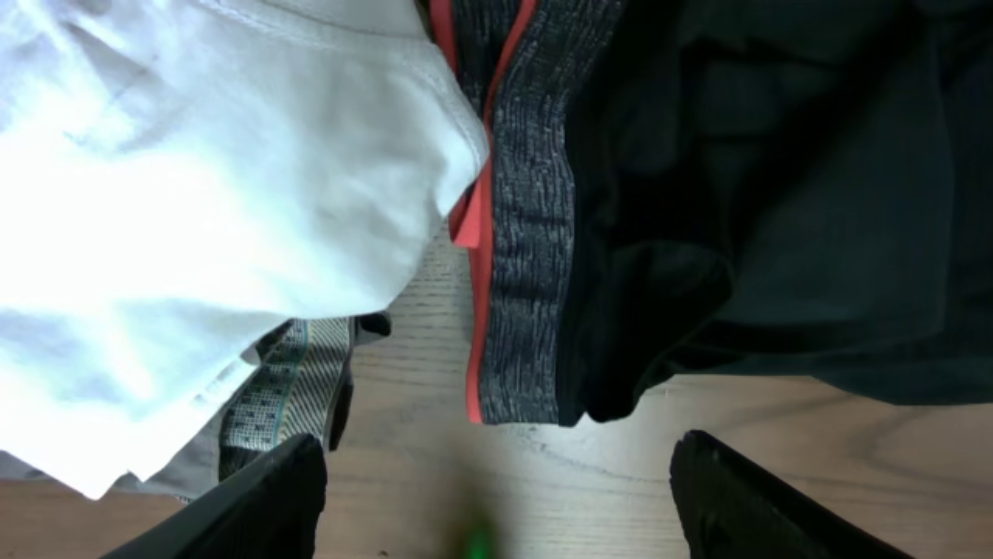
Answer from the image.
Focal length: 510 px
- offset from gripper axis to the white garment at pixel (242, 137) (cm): 7 left, 5 up
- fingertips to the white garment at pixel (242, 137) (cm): 10
